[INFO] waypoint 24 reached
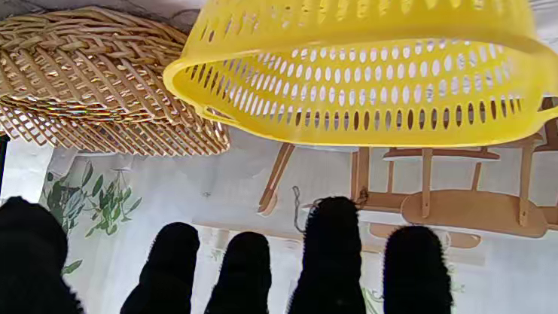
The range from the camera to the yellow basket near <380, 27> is 13.8 cm.
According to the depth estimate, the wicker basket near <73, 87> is 24.4 cm from the camera.
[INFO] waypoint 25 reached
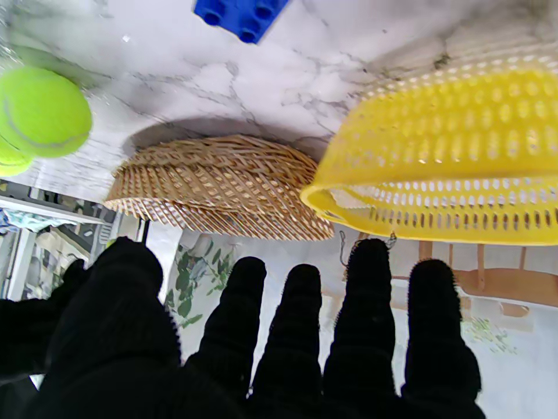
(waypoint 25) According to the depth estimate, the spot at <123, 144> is 37.4 cm from the camera.
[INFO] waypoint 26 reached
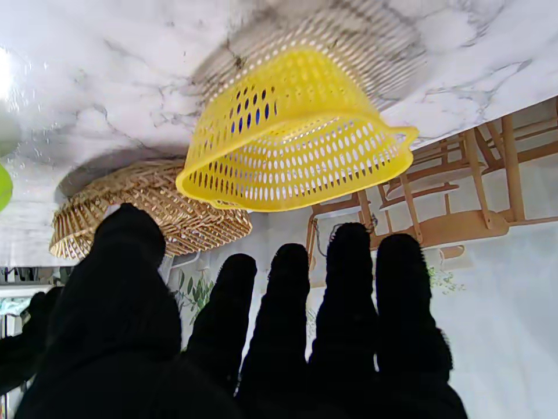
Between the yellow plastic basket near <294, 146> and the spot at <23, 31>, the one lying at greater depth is the yellow plastic basket near <294, 146>.
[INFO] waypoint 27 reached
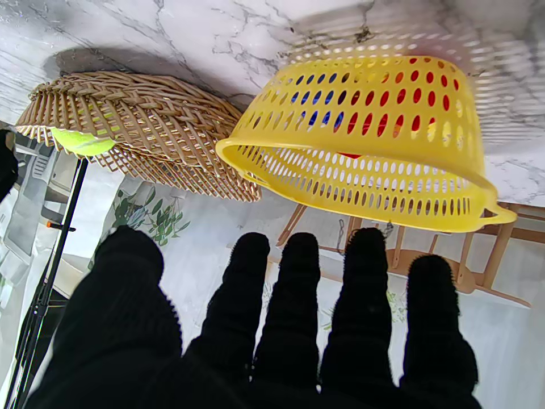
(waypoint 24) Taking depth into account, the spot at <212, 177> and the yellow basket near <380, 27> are 71.7 cm apart.
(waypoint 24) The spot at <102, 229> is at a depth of 91.8 cm.
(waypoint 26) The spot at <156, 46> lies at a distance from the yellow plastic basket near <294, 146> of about 16.7 cm.
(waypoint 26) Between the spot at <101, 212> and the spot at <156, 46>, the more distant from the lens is the spot at <101, 212>.
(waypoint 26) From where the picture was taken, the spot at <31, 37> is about 17.8 cm away.
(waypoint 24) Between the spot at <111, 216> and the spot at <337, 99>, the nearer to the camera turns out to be the spot at <337, 99>.
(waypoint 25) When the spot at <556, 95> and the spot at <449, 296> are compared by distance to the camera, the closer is the spot at <449, 296>.
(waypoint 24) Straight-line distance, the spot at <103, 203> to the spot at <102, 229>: 6.5 cm.
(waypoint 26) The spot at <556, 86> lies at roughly 31.3 cm from the camera.
